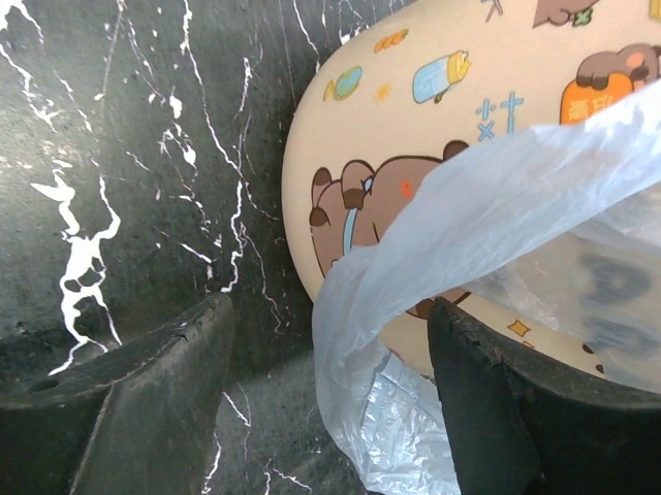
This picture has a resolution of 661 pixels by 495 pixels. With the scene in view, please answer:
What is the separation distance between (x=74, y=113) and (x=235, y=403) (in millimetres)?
150

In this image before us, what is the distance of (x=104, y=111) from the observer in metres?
0.178

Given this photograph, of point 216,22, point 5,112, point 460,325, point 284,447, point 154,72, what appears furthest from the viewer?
point 284,447

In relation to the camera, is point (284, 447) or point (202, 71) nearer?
point (202, 71)

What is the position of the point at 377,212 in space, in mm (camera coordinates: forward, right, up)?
(175, 18, 13)

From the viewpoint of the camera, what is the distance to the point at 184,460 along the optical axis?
4.04 inches

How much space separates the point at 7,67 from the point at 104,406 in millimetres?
147

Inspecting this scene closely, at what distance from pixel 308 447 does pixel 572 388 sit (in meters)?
0.218

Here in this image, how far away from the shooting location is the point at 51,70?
16.5cm

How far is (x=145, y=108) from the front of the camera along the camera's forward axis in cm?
18.9

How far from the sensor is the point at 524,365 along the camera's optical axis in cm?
8.5

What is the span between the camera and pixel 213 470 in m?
0.218

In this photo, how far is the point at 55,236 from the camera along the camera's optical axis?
0.549ft

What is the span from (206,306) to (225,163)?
106 mm

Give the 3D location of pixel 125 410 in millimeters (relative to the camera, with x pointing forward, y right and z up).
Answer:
(74, -34, -27)

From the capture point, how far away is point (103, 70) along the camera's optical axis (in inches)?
6.99

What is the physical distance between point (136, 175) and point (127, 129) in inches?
0.75

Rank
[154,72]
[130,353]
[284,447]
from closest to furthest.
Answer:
[130,353]
[154,72]
[284,447]

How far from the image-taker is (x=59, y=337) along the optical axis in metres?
0.169

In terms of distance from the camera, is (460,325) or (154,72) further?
(154,72)

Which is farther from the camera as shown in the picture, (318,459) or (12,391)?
(318,459)

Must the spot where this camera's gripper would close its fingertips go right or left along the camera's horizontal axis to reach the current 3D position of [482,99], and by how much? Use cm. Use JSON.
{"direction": "right", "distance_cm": 4.9}

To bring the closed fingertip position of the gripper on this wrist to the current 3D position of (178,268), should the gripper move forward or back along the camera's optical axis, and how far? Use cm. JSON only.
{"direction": "forward", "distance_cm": 5.2}

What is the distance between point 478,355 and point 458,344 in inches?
0.64

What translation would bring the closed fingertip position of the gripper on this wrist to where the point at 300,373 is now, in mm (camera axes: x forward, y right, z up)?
(105, -17, -53)

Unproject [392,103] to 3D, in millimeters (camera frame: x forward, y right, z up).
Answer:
(171, 24, 55)

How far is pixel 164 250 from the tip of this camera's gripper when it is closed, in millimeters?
89
